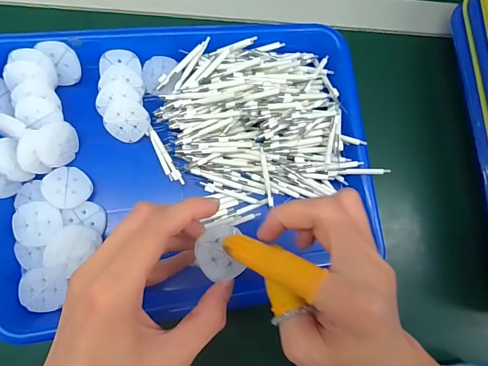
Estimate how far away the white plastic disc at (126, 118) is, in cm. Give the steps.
Endpoints: (102, 121), (150, 121)
Real span ≈ 4.1 cm
Apparent span = 150 − 102 = 48 px
Focal length ≈ 340 px
Depth = focal length × real span ÷ apparent span = 340 × 4.1 ÷ 48 = 29.0 cm
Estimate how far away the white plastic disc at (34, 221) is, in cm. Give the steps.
Endpoints: (11, 223), (63, 223)
Real span ≈ 4.2 cm
Apparent span = 63 − 11 = 52 px
Depth = focal length × real span ÷ apparent span = 340 × 4.2 ÷ 52 = 27.5 cm
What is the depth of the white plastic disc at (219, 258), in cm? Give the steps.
Endpoints: (221, 223), (221, 282)
Real span ≈ 3.9 cm
Apparent span = 282 − 223 = 59 px
Depth = focal length × real span ÷ apparent span = 340 × 3.9 ÷ 59 = 22.5 cm
